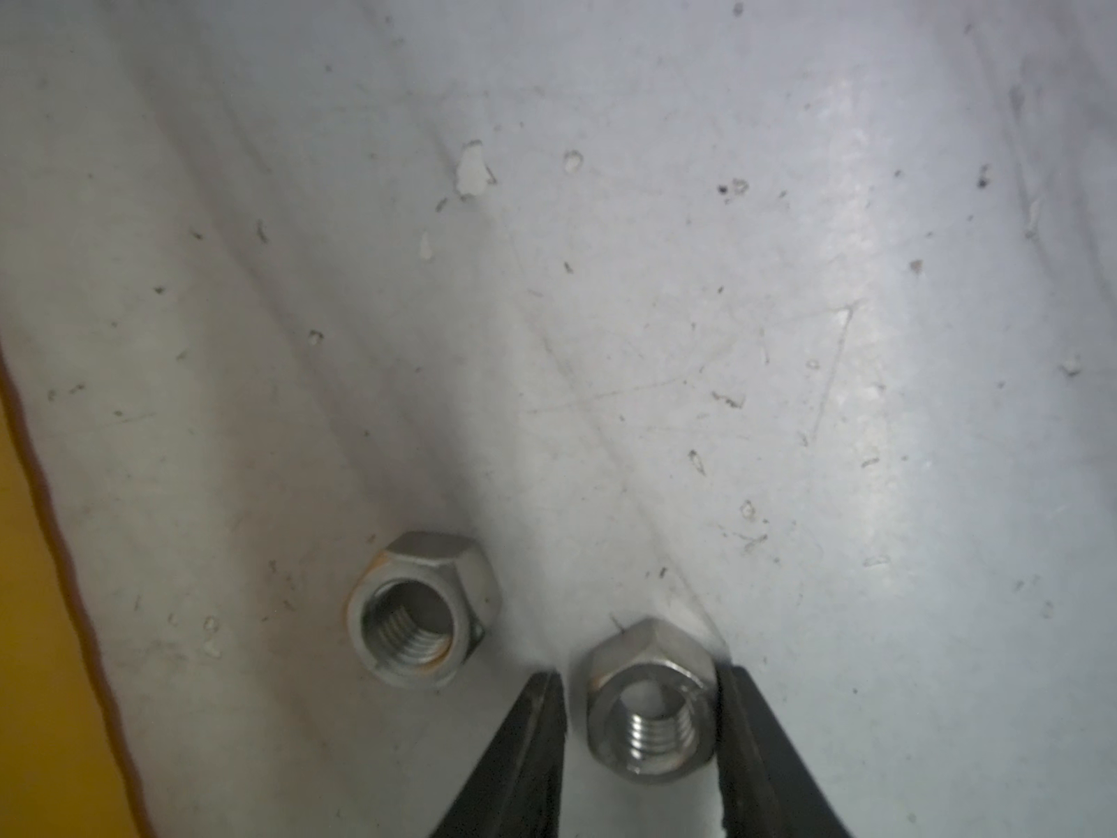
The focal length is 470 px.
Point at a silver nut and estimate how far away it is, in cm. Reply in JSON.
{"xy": [649, 724], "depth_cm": 8.9}
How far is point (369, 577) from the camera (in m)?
0.08
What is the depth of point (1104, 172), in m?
0.08
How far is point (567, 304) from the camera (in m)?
0.09
